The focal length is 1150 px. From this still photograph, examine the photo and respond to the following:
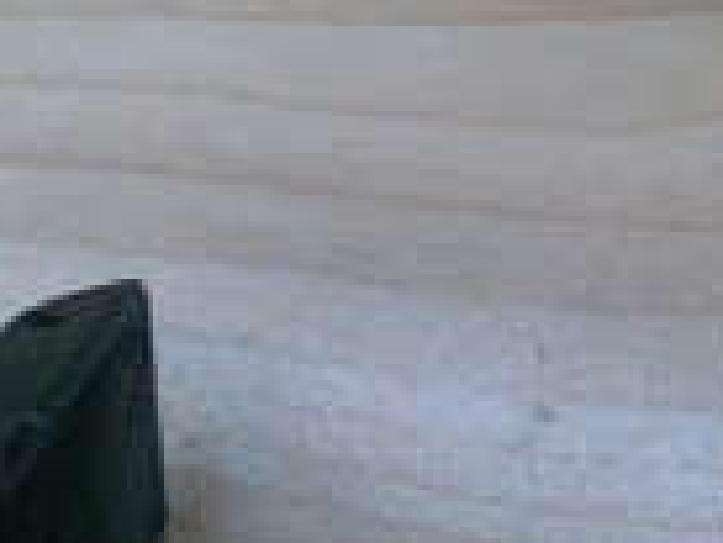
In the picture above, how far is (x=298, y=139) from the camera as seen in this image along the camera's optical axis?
12.7 cm

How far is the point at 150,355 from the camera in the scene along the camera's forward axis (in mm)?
90

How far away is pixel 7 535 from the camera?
0.07 meters

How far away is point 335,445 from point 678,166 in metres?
0.05

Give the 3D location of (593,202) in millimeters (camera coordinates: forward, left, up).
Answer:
(121, -25, 7)

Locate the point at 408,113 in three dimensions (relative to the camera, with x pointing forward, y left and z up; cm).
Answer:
(12.8, -0.6, 1.7)

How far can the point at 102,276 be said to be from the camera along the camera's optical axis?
0.12 metres

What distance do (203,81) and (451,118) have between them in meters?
0.03

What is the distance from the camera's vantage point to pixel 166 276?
119 mm

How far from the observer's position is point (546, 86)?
13.0cm

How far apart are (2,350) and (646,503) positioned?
5.8 cm

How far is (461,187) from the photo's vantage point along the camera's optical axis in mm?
123

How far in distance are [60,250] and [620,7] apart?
69 mm

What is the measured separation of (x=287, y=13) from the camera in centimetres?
13.7

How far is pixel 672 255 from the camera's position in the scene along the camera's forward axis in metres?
0.12

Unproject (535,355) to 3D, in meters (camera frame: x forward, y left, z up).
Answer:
(0.112, -0.017, -0.008)

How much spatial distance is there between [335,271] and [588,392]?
0.094ft
